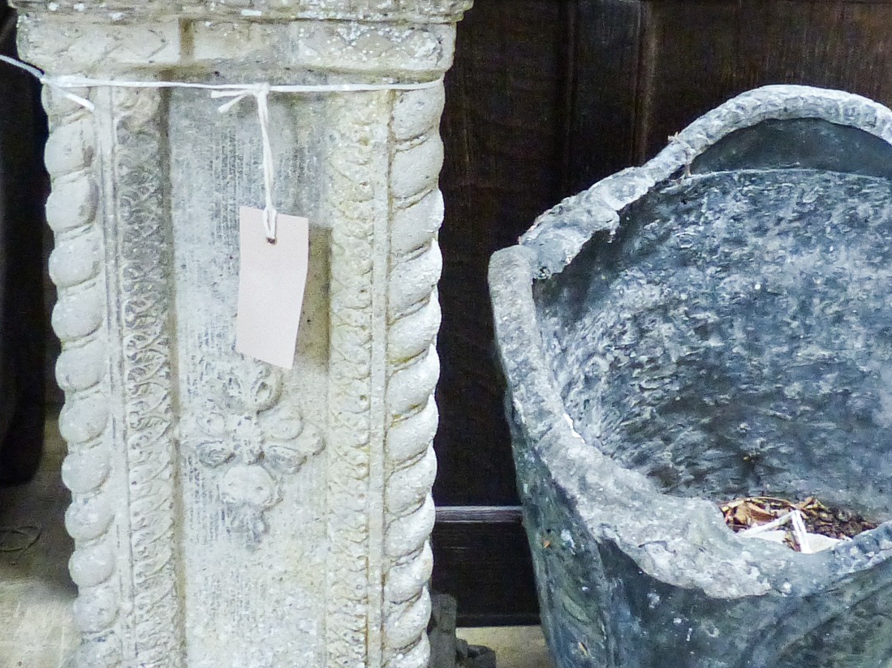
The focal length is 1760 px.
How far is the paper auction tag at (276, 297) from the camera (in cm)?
134.9
